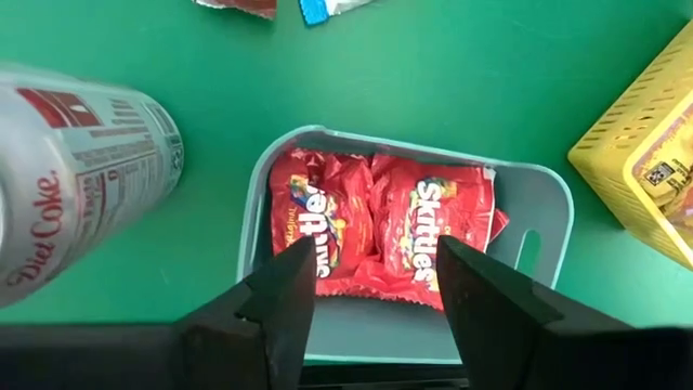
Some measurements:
Counting pixel columns from the left edge, does the pale tray @ (541, 217) come before the middle column? no
Which side of the Diet Coke can @ (75, 172) would you tap to send it away from the middle of the picture, right or left? right
Which way should the wrist camera pan, right or left, to bring the Diet Coke can @ (75, 172) to the middle of the image? left
